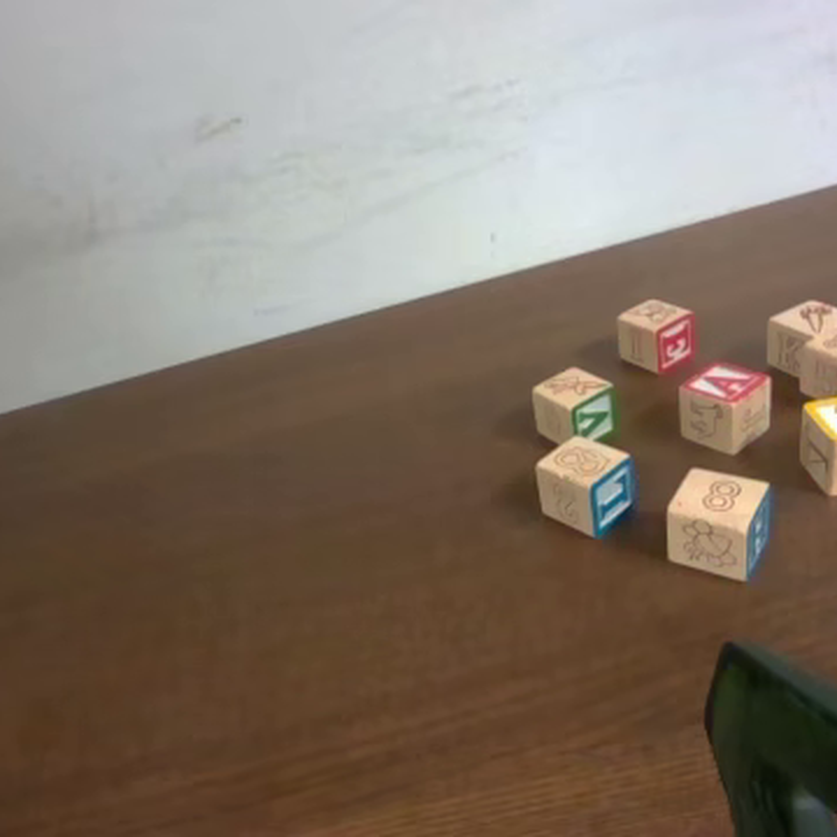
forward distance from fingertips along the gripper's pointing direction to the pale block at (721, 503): 18 centimeters.
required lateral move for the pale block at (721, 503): Right.
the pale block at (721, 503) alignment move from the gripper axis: 15 centimeters to the right, 9 centimeters down.
